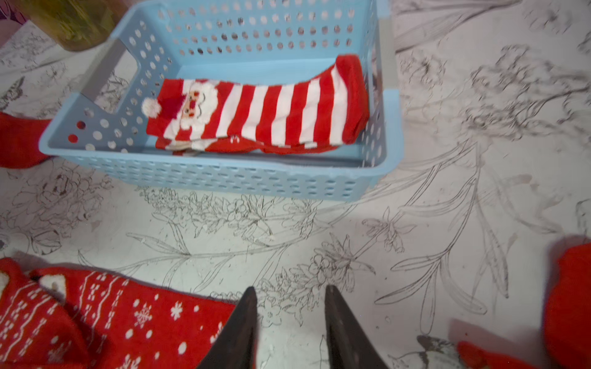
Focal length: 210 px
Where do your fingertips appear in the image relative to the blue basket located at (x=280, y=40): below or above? Below
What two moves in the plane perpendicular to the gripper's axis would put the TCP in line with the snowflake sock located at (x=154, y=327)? Left: 12.1 cm, down: 10.2 cm
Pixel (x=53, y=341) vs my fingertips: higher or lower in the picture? Lower
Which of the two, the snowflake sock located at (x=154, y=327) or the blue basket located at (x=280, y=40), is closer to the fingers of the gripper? The snowflake sock
